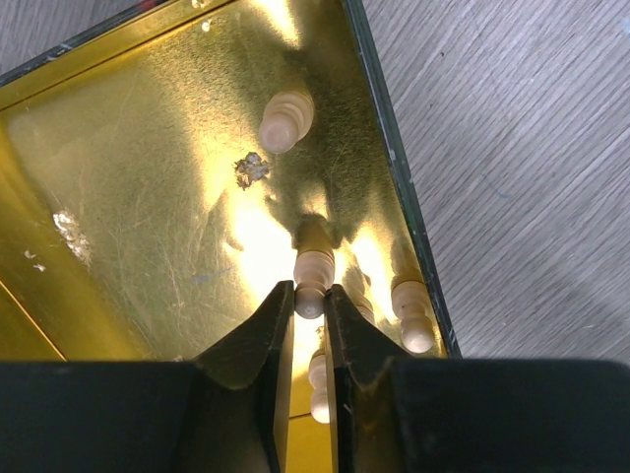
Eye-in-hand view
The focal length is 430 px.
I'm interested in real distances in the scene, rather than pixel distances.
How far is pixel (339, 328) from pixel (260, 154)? 7.4 centimeters
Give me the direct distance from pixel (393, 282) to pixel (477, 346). 5.2 centimeters
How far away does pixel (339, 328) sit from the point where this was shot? 9.9 centimeters
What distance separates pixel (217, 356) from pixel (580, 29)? 13.8 centimeters
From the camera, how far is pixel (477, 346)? 18.4 centimeters
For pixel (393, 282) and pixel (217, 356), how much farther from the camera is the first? 8.7 centimeters
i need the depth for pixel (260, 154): 14.8 centimeters
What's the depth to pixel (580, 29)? 12.7 centimeters
